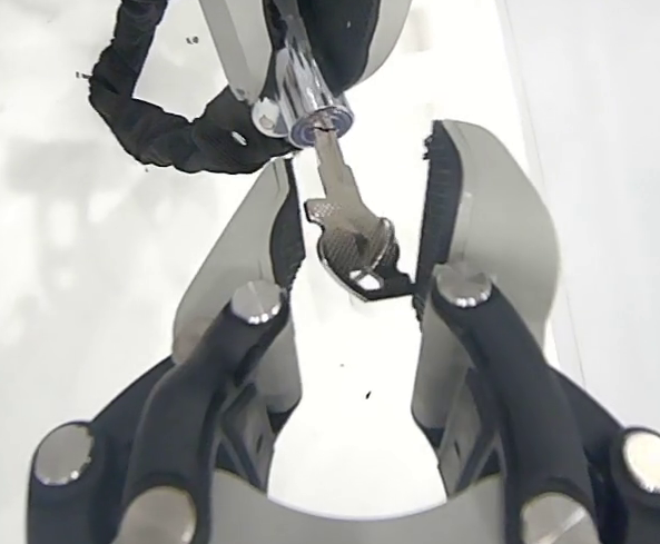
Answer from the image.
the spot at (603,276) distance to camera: 156.3 centimetres.
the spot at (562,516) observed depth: 6.3 centimetres.
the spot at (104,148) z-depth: 38.7 centimetres.
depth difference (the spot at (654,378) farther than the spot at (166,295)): 131.4 centimetres.
